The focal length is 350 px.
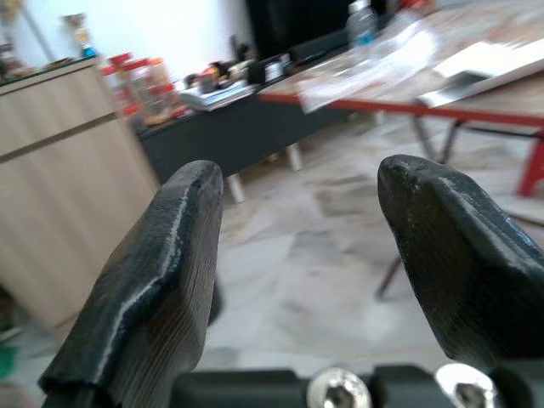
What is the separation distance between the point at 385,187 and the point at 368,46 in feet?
2.662

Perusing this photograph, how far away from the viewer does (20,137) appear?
1.004 m

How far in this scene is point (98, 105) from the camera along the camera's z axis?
1091 mm

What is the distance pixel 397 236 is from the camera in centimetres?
8.9

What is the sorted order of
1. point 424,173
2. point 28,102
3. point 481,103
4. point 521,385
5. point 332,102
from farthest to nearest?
point 28,102
point 332,102
point 481,103
point 424,173
point 521,385

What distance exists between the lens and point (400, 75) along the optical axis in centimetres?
64.2

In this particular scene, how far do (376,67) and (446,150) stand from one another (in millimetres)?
457

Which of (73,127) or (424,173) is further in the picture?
(73,127)

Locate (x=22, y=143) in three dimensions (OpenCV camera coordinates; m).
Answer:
(-0.728, -0.170, 1.012)

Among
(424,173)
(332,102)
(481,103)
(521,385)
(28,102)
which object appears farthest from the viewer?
(28,102)

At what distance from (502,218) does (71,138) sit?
1.234m

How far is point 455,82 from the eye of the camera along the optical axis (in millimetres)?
536

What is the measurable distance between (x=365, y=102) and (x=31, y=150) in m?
0.976

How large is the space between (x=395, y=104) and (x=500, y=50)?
18.6 cm

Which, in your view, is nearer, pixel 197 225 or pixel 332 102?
pixel 197 225

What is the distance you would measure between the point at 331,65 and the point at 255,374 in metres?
0.866

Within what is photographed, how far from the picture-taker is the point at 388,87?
63.4 cm

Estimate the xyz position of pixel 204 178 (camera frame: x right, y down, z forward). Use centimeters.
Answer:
(-1.5, -0.5, 7.9)

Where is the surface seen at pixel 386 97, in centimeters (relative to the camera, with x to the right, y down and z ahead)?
(20.5, -18.3, 60.5)

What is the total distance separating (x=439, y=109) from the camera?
51.9cm

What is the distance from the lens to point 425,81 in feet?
1.954

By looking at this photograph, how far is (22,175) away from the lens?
3.407 feet

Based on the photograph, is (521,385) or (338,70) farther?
(338,70)
